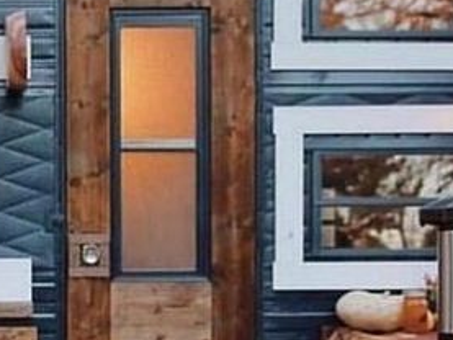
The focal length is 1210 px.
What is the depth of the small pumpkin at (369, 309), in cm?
409.4
